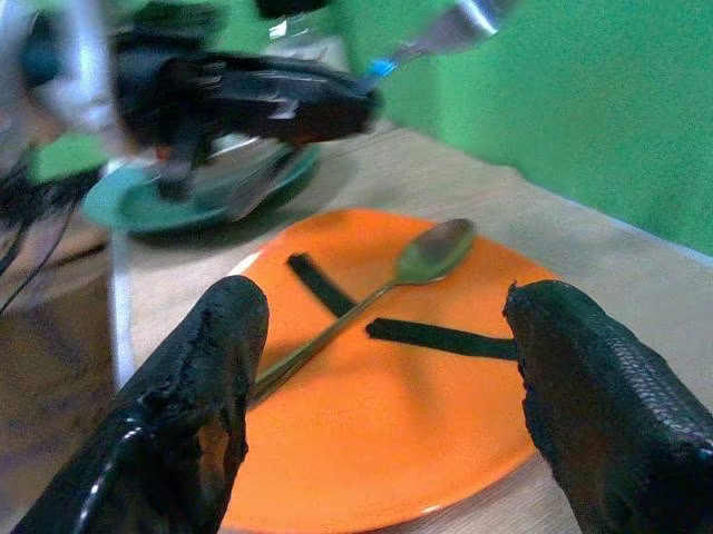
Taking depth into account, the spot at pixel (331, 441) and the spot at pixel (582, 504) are 6 inches apart.
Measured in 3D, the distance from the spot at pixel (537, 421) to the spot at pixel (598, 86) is 10 inches.
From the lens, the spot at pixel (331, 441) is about 8 inches away.
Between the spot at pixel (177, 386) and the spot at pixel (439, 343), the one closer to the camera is the spot at pixel (177, 386).
